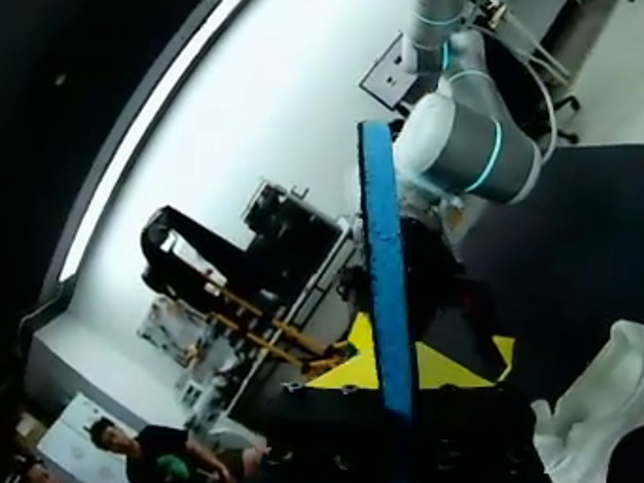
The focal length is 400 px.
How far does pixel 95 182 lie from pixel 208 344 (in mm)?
1679

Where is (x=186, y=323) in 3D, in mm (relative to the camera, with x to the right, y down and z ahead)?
(-1255, 758, 3455)

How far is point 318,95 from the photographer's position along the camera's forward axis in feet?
9.97

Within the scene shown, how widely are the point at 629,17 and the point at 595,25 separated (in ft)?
1.58

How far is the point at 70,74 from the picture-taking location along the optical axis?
253.2cm

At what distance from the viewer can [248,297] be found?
2.62m

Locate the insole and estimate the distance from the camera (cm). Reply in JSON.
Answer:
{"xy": [609, 402], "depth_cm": 31.9}

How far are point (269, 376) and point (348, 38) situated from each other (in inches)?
118.61

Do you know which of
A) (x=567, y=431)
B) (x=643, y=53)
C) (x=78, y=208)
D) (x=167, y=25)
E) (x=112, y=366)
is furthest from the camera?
(x=112, y=366)

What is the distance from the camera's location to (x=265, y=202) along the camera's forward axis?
2.91 m

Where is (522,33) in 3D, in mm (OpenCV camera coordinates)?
(1557, -1670, 2583)

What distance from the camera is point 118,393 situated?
302.8 centimetres

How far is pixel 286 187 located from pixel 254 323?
1.09 meters

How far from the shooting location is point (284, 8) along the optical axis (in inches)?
114.19

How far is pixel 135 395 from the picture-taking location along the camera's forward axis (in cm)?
315.5

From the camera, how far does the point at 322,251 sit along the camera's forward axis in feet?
9.51

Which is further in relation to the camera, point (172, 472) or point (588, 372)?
point (172, 472)

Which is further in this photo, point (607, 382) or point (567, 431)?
point (607, 382)
